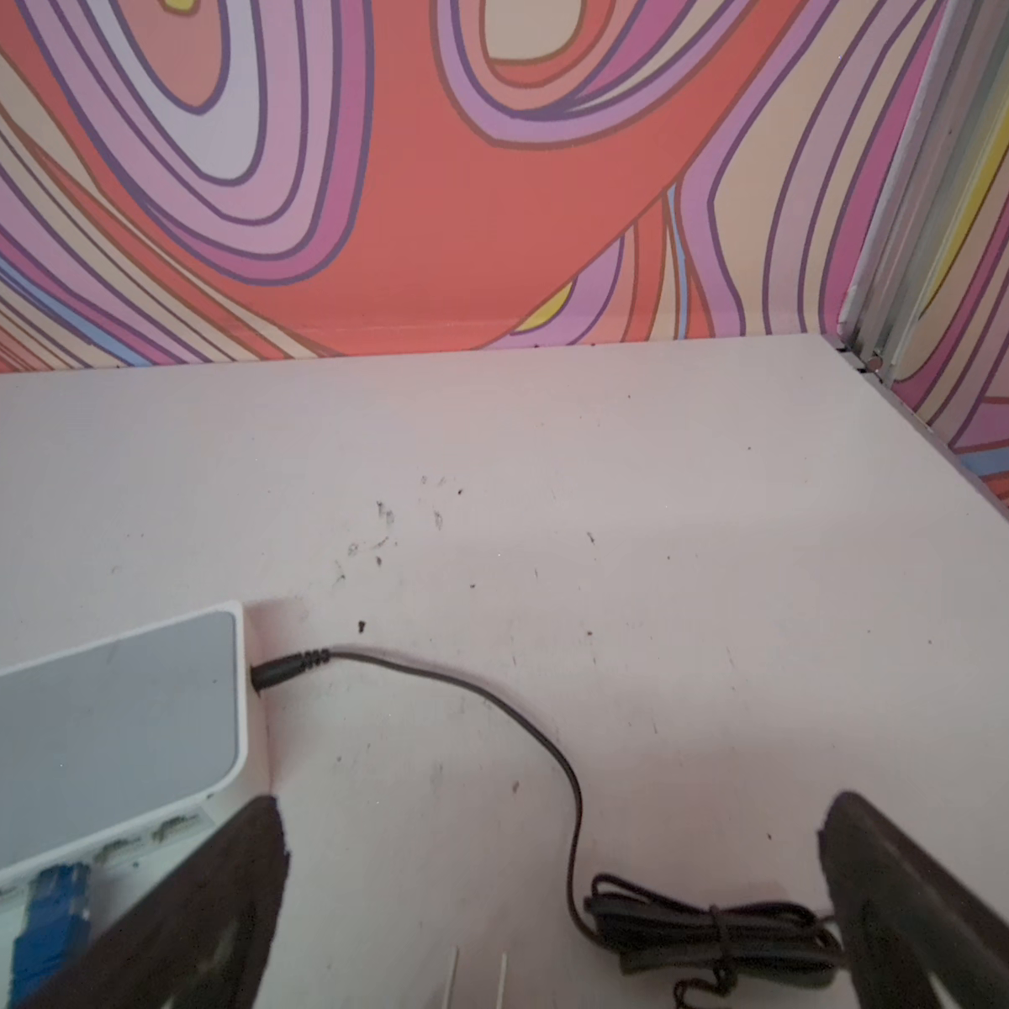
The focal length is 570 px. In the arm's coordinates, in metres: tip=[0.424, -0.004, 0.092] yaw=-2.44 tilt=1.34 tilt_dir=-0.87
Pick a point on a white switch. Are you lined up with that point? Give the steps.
White switch: at (33, 767)
Spot straight below the gripper: (539, 973)
Error right in the image ≈ -0.154 m
Error up in the image ≈ 0.045 m
Image right, in the arm's axes = (cos(yaw), sin(yaw)) = (cos(-2.44), sin(-2.44)) = (-0.764, -0.645)
Image up, in the arm's axes = (-sin(yaw), cos(yaw)) = (0.645, -0.764)
Move = error right * image right + error up * image up = -0.154 * (-0.764, -0.645) + 0.045 * (0.645, -0.764) = (0.147, 0.065) m
Goal = tip + move = (0.424, -0.004) + (0.147, 0.065) = (0.571, 0.061) m
Length of the move = sqrt(0.147^2 + 0.065^2) = 0.161 m
Lined up (within 0.02 m)? 0.161 >= 0.02, so no
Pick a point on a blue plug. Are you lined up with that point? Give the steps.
Blue plug: at (54, 910)
Spot straight below the gripper: (539, 973)
Error right in the image ≈ -0.129 m
Error up in the image ≈ 0.012 m
Image right, in the arm's axes = (cos(yaw), sin(yaw)) = (cos(-2.44), sin(-2.44)) = (-0.764, -0.645)
Image up, in the arm's axes = (-sin(yaw), cos(yaw)) = (0.645, -0.764)
Move = error right * image right + error up * image up = -0.129 * (-0.764, -0.645) + 0.012 * (0.645, -0.764) = (0.106, 0.074) m
Goal = tip + move = (0.424, -0.004) + (0.106, 0.074) = (0.530, 0.070) m
Length of the move = sqrt(0.106^2 + 0.074^2) = 0.129 m
Lined up (within 0.02 m)? 0.129 >= 0.02, so no
